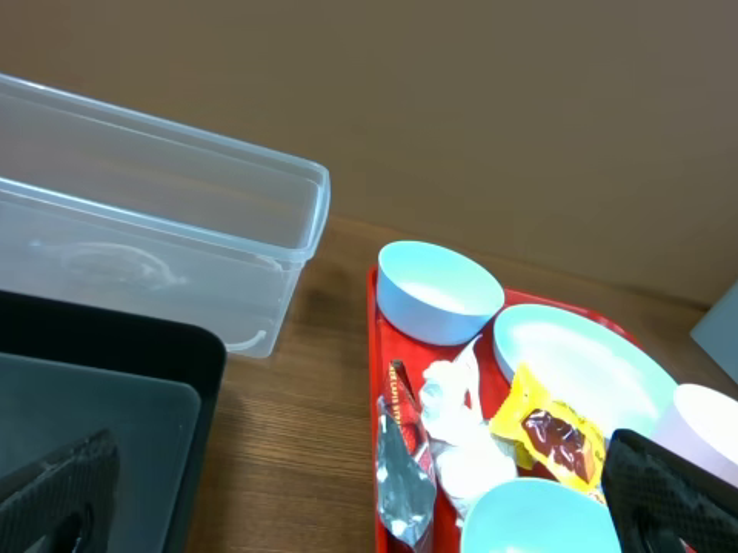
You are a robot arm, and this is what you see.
| distance from fingertips to the bowl at x=435, y=309 | 0.31 m. |
